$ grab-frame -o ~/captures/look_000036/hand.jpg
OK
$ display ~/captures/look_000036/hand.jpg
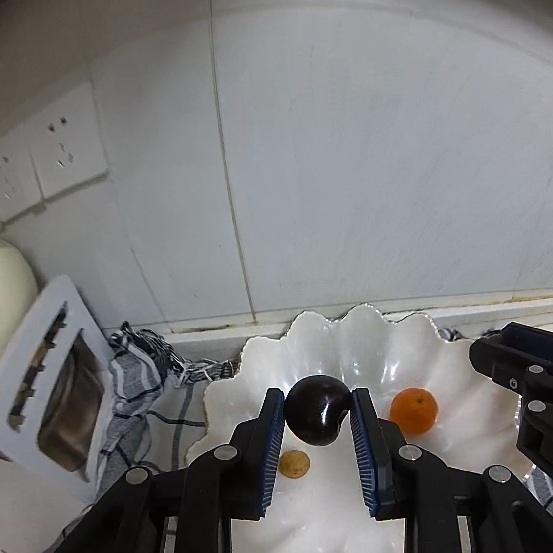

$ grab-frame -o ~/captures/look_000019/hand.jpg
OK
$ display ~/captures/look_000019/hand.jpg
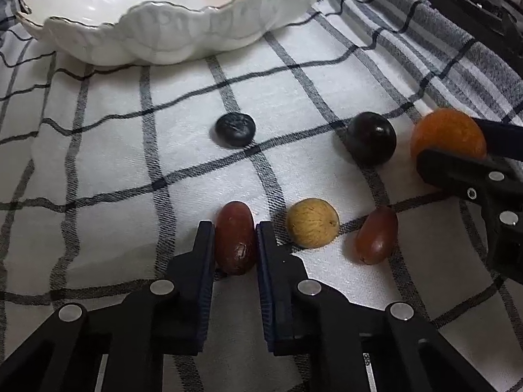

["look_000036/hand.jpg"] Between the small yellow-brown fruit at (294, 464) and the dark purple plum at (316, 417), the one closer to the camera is the dark purple plum.
